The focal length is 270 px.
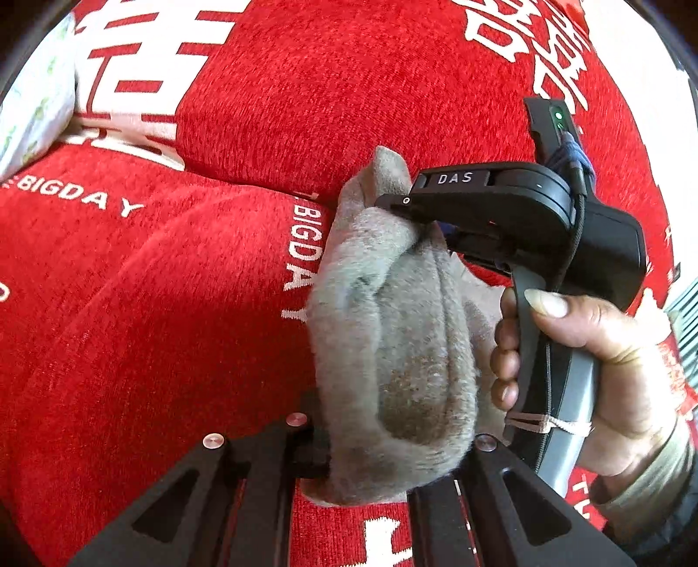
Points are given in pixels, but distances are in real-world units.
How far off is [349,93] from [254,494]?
306mm

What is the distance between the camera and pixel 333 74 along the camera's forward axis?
20.6 centimetres

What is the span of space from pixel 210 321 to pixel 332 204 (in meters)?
0.222

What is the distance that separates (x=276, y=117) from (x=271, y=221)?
0.116 m

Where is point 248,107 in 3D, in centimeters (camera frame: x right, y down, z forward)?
(-10.8, -20.0, 21.6)

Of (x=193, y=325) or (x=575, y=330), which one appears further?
(x=193, y=325)

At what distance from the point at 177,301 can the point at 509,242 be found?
20.5 cm

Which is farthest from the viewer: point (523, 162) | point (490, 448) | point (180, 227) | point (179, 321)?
point (180, 227)

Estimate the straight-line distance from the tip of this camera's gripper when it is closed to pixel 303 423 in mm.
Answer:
57

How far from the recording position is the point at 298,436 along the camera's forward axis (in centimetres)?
7.3

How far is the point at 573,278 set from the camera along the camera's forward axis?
3.45 inches

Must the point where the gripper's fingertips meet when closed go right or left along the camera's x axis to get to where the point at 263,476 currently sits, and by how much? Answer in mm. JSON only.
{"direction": "left", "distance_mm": 21}

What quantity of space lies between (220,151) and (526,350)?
0.337 metres

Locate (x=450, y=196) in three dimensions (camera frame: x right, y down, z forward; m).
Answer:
(0.047, -0.048, 0.115)

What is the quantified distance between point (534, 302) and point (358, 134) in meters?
0.237

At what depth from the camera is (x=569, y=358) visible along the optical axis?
87 millimetres

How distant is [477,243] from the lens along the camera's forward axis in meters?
0.172

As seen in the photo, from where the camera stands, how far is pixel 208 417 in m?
0.115

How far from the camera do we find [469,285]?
1.110 feet

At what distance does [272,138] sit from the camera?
245mm

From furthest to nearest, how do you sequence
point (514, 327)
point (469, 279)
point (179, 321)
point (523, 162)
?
point (469, 279) → point (179, 321) → point (514, 327) → point (523, 162)

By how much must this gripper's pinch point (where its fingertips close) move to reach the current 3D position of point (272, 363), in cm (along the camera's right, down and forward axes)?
(-4.8, 0.5, 2.4)

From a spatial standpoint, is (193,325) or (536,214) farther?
(193,325)

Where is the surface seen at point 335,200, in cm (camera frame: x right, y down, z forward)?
(-2.0, -11.9, 31.4)

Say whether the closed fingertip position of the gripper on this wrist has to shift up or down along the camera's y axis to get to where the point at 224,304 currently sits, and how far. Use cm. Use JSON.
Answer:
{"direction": "up", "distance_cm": 3.0}

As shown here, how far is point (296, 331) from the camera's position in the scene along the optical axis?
0.586ft

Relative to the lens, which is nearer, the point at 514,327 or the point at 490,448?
the point at 490,448
